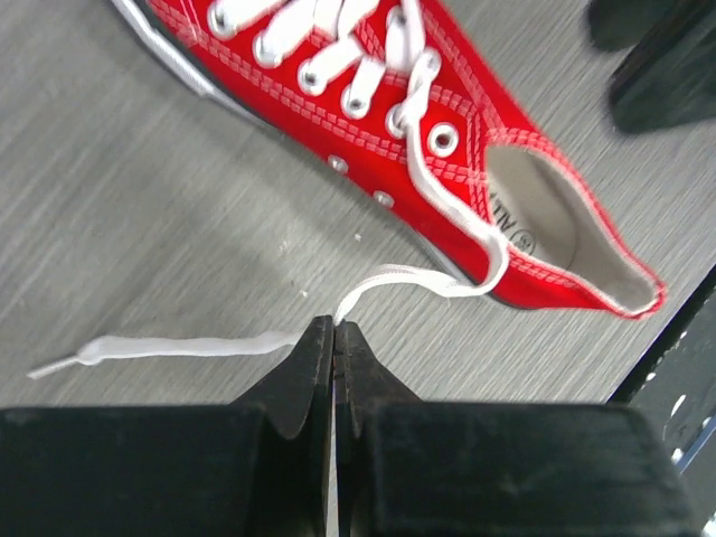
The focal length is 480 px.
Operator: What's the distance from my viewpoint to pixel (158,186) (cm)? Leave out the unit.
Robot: 19.1
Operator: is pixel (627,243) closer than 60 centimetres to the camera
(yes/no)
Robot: Yes.
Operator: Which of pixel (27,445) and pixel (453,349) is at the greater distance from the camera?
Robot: pixel (453,349)
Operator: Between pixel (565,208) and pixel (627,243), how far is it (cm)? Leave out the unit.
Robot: 10.0
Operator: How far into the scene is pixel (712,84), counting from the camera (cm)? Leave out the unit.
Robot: 9.2
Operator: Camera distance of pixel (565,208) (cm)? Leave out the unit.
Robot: 18.8
